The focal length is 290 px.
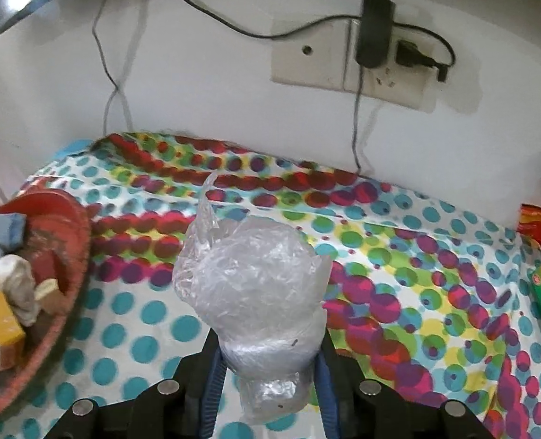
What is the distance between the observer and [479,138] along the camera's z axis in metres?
0.269

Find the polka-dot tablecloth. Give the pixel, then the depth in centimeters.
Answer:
(435, 315), 22.1 centimeters

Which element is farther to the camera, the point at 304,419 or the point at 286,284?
the point at 304,419

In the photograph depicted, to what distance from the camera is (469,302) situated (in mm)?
229

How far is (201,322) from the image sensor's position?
22.3cm

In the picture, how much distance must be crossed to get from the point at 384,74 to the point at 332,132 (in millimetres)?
99

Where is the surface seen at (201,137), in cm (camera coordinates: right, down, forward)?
(-10.0, -12.2, 40.8)

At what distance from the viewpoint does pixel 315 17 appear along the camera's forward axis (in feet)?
0.825

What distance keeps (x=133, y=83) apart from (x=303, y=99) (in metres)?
0.258

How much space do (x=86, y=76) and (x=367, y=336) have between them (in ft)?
1.797

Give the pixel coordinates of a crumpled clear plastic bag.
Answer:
(253,287)

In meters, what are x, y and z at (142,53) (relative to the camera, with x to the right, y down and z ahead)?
(-0.178, -0.243, 0.337)

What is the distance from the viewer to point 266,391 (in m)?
0.094

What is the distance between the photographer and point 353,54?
0.264 m

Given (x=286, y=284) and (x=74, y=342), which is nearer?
(x=286, y=284)

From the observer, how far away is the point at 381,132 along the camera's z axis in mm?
318

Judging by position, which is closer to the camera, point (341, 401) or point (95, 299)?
point (341, 401)

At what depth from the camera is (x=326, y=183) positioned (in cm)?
35.5

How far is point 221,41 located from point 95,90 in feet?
0.833
